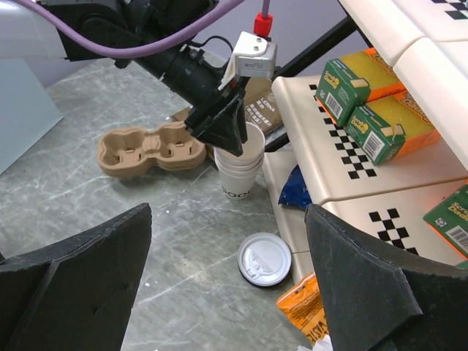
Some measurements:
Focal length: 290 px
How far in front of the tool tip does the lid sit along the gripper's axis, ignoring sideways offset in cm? 13.1 cm
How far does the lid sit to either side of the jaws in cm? Right: 4.9 cm
